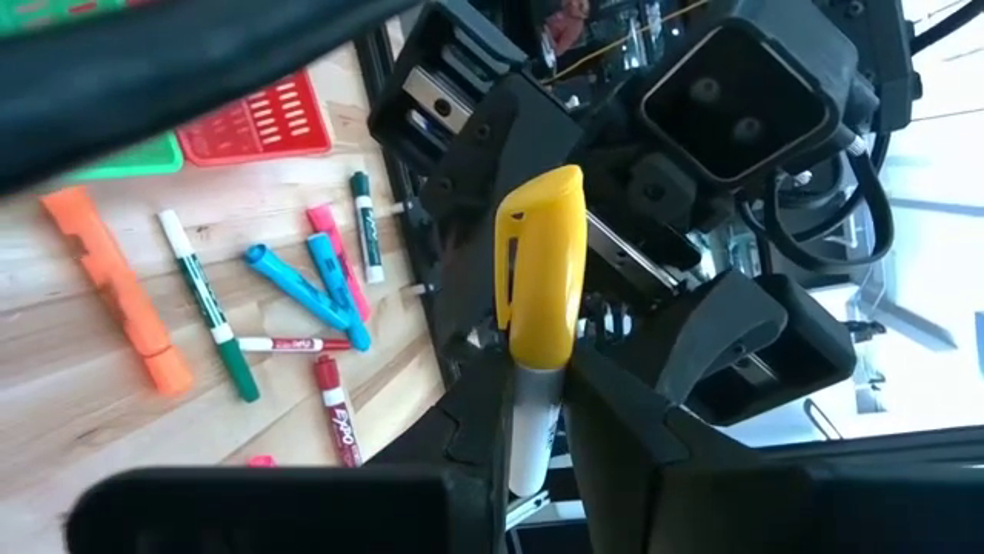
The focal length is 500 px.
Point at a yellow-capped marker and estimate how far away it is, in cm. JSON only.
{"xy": [541, 216], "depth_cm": 8.3}
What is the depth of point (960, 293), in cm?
311.6
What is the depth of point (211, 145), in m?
0.35
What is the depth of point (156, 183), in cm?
30.7
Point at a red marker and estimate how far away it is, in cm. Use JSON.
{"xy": [326, 368], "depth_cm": 41.7}
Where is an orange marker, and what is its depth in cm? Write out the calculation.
Location: (69, 206)
Edges: (60, 192), (184, 392)
Span in pixels = sqrt((184 - 60)^2 + (392 - 192)^2) = 235 px
Real span ≈ 12.5 cm
Distance = focal length * real span / span in pixels = 500 * 12.5 / 235 = 26.6 cm
